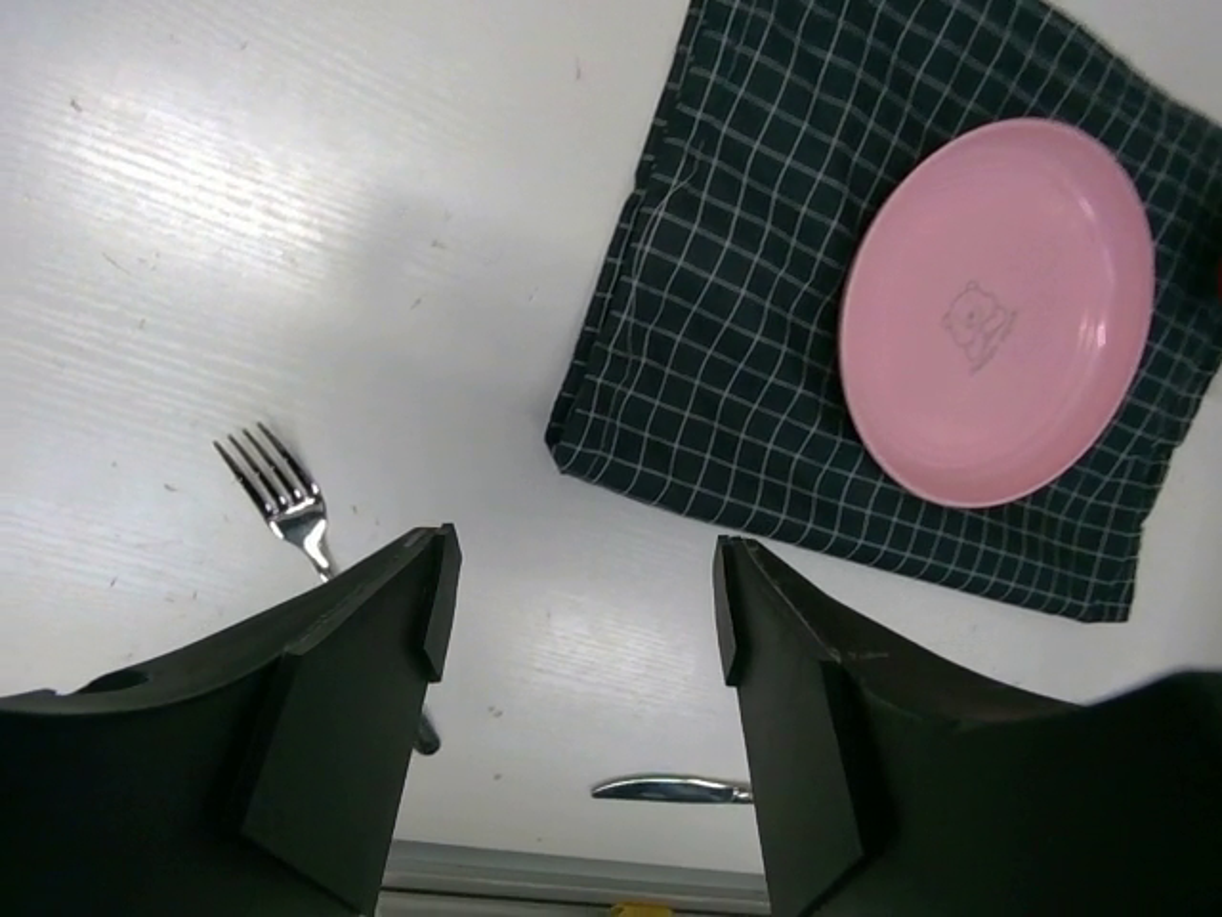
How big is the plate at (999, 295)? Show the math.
Real size ≈ 19.9 cm
Opposite edges: (913, 492), (1080, 131)
Size in pixels = √((1080 − 913)² + (492 − 131)²) = 398 px
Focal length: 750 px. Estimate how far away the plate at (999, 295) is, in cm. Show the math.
Depth = focal length × real size / size in pixels = 750 × 19.9 / 398 = 37.5 cm
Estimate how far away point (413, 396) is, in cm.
33.8
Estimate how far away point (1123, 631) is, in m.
0.521
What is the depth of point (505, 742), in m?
0.399
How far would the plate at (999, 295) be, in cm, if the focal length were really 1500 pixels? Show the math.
Depth = focal length × real size / size in pixels = 1500 × 19.9 / 398 = 75.0 cm
